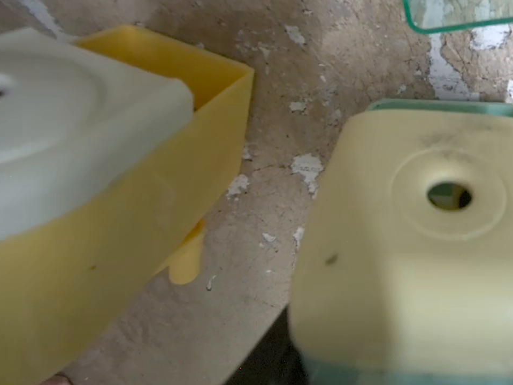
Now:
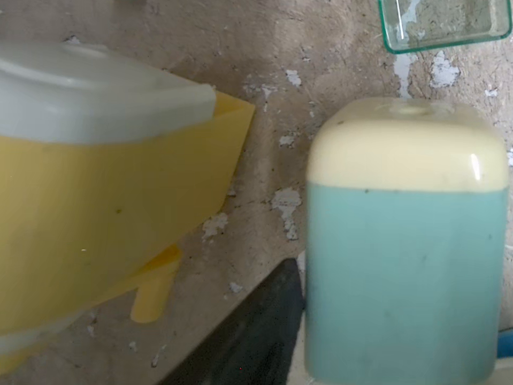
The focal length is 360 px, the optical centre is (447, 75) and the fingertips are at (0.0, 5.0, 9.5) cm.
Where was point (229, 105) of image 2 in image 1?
[216, 85]
